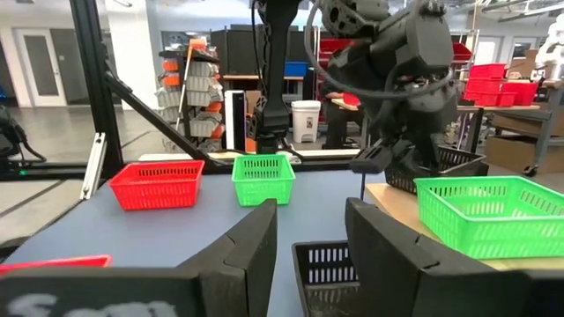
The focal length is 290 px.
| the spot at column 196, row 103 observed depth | 251.1cm |
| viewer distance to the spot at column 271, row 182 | 49.5cm |
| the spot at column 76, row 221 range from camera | 45.4cm |
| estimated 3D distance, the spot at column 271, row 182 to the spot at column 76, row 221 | 32.1cm |
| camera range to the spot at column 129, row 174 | 53.4cm |
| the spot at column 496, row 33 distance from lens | 401.4cm |
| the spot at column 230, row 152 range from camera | 79.7cm |
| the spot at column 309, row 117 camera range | 365.7cm |
